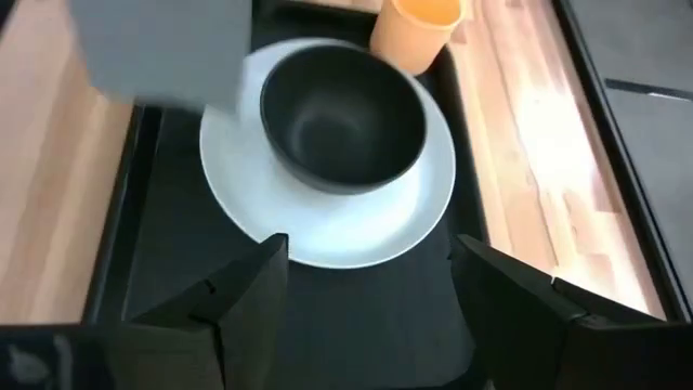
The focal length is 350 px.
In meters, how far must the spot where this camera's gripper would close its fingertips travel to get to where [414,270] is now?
0.261

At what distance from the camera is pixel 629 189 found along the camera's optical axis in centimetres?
46.5

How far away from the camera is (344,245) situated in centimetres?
34.1

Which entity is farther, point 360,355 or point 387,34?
point 387,34

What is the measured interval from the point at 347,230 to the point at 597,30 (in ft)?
8.784

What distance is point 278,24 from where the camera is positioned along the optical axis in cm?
44.6

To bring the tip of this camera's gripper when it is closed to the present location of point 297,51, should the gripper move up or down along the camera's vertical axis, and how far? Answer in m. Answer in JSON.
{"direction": "up", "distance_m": 0.147}

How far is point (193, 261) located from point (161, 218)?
0.170 ft

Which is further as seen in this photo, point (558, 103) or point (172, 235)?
point (558, 103)

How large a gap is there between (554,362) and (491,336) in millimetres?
22

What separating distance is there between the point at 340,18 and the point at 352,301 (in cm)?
35.2

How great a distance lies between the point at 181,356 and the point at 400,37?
397 mm

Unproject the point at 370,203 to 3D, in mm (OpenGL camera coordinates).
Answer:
(27, -9, -369)

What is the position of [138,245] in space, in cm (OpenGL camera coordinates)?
(-18.8, -4.6, -32.0)

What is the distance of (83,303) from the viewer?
0.297 m

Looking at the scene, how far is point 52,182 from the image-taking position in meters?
0.321

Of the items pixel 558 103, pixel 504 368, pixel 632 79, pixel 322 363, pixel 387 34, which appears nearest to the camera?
pixel 504 368

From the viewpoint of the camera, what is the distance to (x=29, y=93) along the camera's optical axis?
0.344 meters

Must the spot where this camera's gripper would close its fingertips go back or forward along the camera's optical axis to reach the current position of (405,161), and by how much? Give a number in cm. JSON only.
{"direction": "forward", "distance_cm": 22.0}

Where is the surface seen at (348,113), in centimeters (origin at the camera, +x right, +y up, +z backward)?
(0.3, 8.7, -38.0)

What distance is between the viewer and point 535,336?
6.6 cm

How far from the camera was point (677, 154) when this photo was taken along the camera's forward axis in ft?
6.329

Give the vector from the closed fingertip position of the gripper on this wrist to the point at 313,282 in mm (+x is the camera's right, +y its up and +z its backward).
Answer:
(-40, -63, -221)

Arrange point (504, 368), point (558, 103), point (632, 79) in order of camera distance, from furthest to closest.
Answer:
point (632, 79), point (558, 103), point (504, 368)

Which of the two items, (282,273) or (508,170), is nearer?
(282,273)

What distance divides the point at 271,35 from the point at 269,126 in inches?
7.74

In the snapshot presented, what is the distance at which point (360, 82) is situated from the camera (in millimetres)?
360
